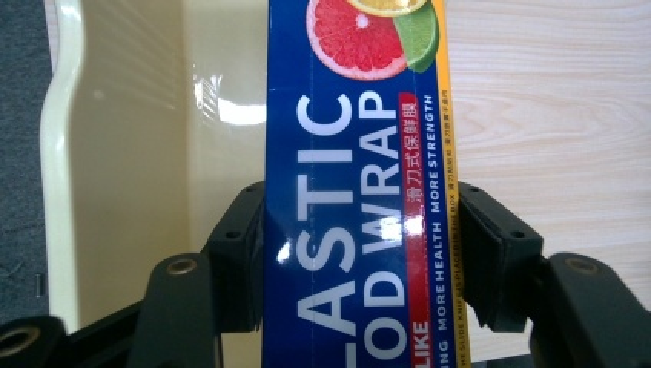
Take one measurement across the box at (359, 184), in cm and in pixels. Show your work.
Actual span: about 5.0 cm
Edges: (266, 184), (456, 184)
Span in the image = 456 - 266 = 190 px
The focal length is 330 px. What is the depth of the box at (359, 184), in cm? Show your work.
Distance from the camera = focal length * actual span / span in the image = 330 * 5.0 / 190 = 8.7 cm
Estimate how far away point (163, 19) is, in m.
0.23
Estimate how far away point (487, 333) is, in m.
0.34
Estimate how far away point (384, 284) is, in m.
0.08
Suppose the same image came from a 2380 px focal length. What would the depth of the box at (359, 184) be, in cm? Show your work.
Distance from the camera = focal length * actual span / span in the image = 2380 * 5.0 / 190 = 62.6 cm
